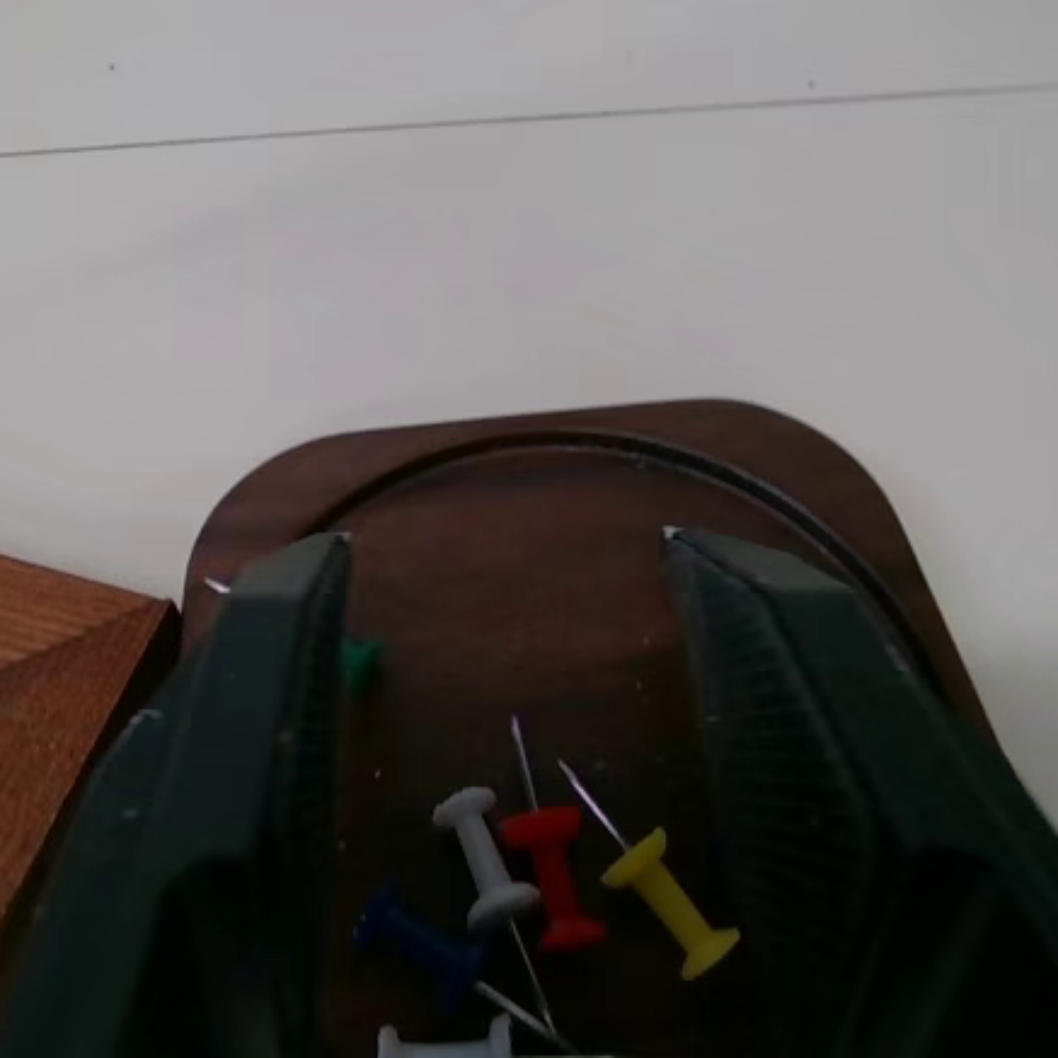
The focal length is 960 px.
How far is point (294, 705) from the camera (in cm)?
7.6
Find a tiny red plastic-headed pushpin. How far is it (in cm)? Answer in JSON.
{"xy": [545, 829], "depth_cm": 10.5}
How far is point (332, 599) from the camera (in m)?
0.107
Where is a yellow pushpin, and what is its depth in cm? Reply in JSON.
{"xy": [635, 870], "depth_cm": 10.0}
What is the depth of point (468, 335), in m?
0.165
